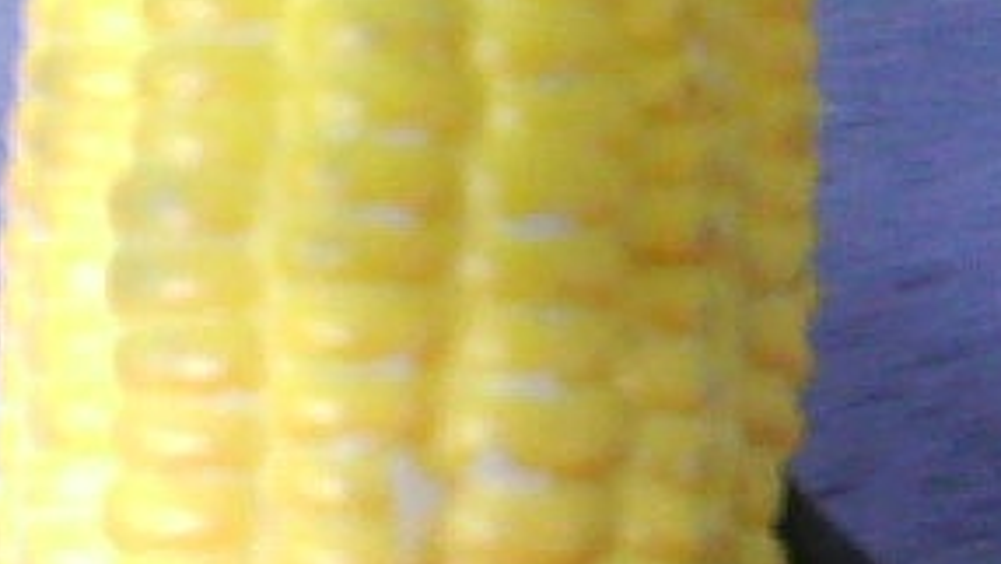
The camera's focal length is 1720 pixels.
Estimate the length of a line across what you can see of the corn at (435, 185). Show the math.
Physical size: about 4.1 cm
Endpoints: (10, 173), (811, 197)
Size in the image = sqrt((811 - 10)^2 + (197 - 173)^2) = 801 px
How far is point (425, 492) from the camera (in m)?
0.074
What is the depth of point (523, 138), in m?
0.077
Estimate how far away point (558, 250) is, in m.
0.077
